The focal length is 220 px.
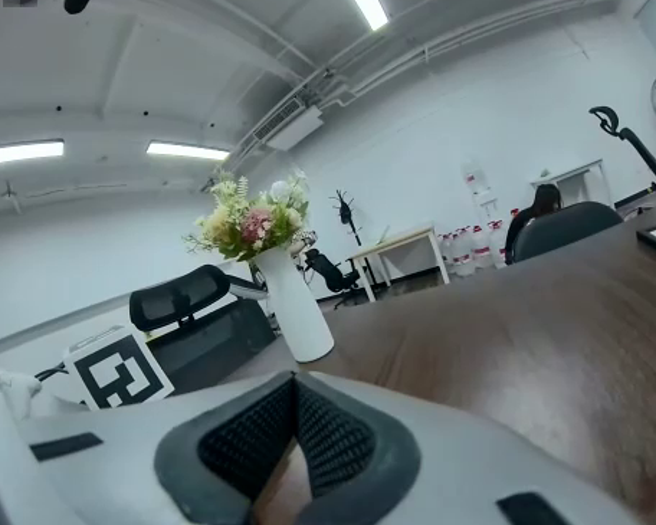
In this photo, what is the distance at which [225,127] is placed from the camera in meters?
2.81

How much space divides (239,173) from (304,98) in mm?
2014

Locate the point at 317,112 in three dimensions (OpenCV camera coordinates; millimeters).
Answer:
(-103, -2073, 2683)

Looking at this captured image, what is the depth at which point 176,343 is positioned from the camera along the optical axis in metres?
0.58

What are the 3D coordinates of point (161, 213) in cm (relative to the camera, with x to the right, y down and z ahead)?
(-267.4, -81.2, 289.7)

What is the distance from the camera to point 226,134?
293.2 centimetres

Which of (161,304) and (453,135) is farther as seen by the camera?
(453,135)

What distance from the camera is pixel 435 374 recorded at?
255 mm

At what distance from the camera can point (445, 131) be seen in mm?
2470

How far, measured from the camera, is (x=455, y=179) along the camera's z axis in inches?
100.90

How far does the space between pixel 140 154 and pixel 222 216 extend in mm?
3281

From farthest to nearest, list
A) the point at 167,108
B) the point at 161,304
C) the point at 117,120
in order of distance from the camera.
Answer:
the point at 167,108, the point at 117,120, the point at 161,304

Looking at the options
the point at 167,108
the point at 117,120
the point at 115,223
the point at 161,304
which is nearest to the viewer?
the point at 161,304

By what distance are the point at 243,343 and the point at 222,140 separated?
3.34 meters

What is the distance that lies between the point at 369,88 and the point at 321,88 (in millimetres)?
647

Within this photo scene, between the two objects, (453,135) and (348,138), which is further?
(348,138)

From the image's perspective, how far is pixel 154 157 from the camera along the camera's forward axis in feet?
7.81

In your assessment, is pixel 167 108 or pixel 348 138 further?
pixel 348 138

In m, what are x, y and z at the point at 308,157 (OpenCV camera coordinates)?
(-0.292, -1.739, 3.396)

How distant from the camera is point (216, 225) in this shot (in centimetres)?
35.2

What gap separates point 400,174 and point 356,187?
67.1cm

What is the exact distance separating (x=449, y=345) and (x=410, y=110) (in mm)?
3305

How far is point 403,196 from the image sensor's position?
2.91 metres
